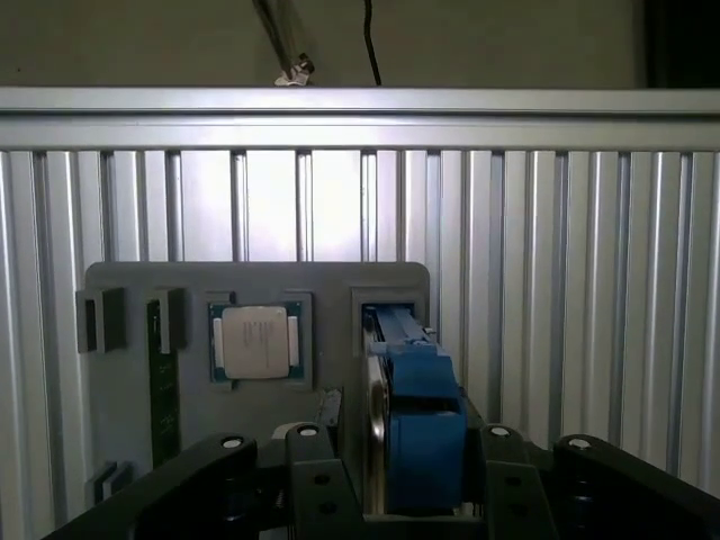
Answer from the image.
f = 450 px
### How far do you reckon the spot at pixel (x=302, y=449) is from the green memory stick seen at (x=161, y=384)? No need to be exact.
18 centimeters

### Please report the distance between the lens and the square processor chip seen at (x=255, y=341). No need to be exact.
25 centimeters

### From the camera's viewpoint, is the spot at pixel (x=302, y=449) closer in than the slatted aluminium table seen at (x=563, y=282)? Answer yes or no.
yes

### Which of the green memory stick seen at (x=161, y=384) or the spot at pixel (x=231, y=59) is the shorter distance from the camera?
the green memory stick seen at (x=161, y=384)

